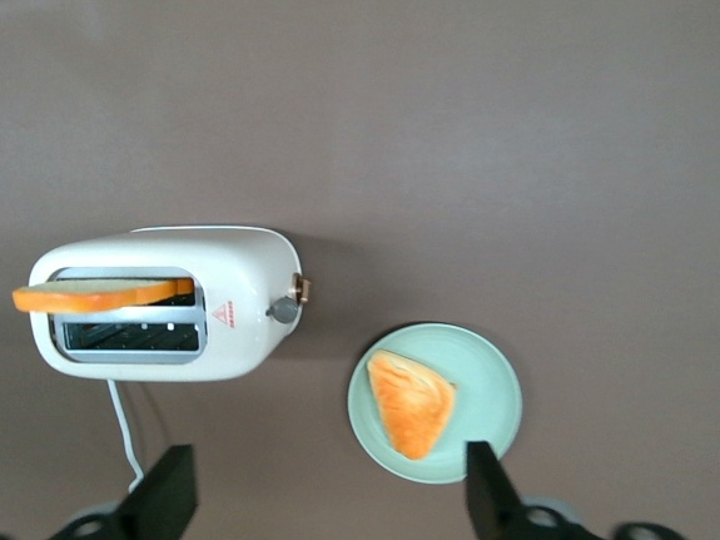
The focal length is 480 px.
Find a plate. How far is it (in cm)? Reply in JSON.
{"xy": [497, 400], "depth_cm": 56.9}
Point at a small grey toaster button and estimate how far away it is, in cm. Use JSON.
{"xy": [286, 308], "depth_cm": 43.7}
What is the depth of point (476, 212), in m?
0.55
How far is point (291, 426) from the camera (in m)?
0.61
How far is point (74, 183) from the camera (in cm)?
57.8
